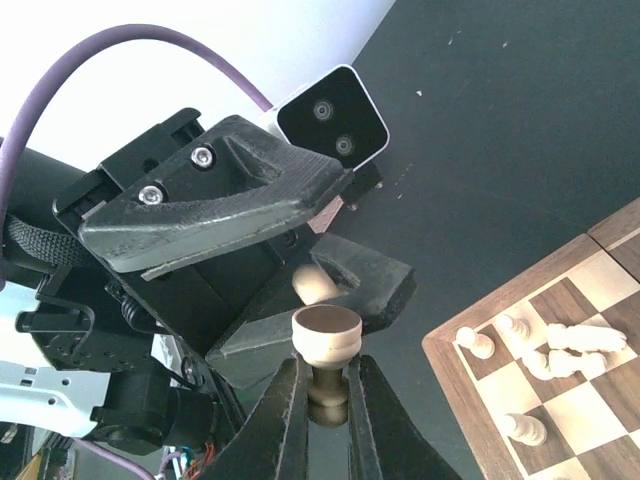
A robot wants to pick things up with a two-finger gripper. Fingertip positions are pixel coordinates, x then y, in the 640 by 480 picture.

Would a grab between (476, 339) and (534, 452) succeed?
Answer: No

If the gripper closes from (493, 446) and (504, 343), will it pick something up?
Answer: No

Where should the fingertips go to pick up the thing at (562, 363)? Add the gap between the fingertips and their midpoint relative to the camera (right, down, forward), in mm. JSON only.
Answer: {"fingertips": [[560, 316], [590, 389]], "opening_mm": 46, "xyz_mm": [159, 68, 237]}

